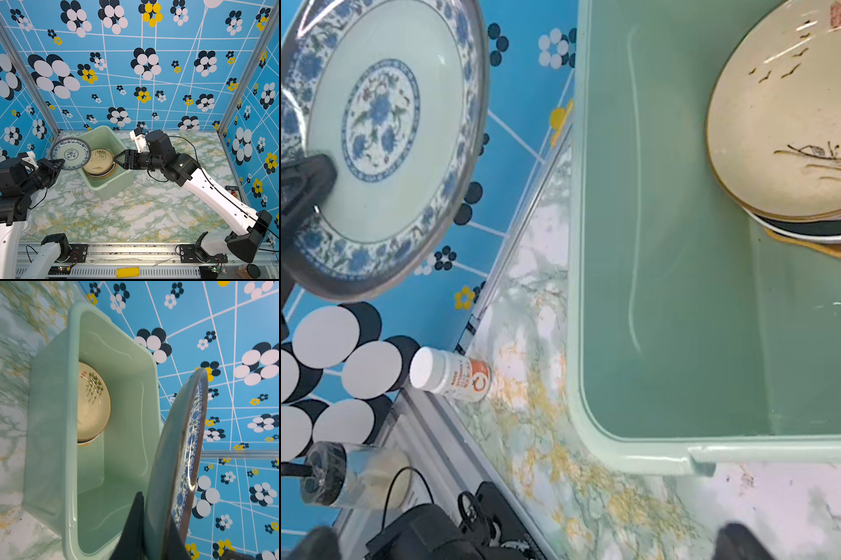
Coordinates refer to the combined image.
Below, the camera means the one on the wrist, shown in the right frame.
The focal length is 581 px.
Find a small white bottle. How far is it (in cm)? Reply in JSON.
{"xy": [446, 370], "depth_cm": 60.0}
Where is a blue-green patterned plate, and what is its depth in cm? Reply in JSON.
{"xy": [382, 120], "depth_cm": 26.8}
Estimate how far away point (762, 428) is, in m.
0.407
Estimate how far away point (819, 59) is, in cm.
42.4
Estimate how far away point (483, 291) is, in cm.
70.6
